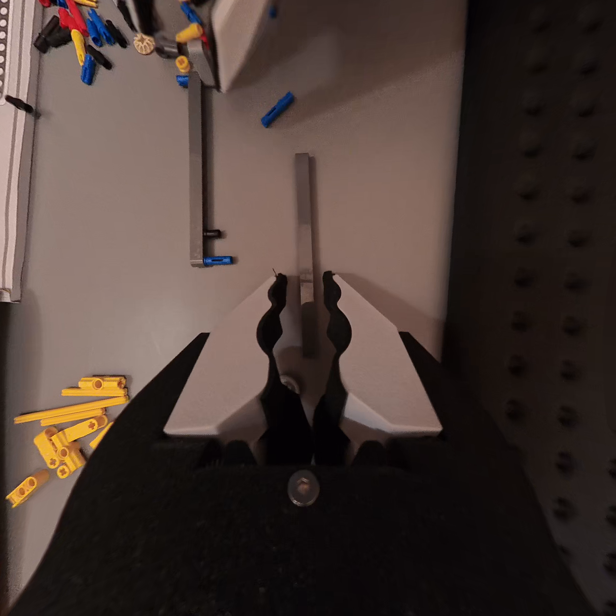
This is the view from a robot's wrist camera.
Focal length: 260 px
> Compute the depth difference, the spot at (357, 30) minus the spot at (194, 378). I need it in centimeters. Reply in plain English.
The spot at (357, 30) is more remote from the camera than the spot at (194, 378) by 8.0 centimetres.
> the depth at the spot at (537, 228) (centimeters)? Reply in plain English.
Relative to the camera, the spot at (537, 228) sits at a depth of 12.7 centimetres.
> Has the spot at (279, 164) got more than 40 centimetres of space between it and the camera?
Nope.
> Estimate the camera's range to the spot at (214, 149). I need it in centimeters. Reply in plain English.
The spot at (214, 149) sits 16.0 centimetres from the camera.
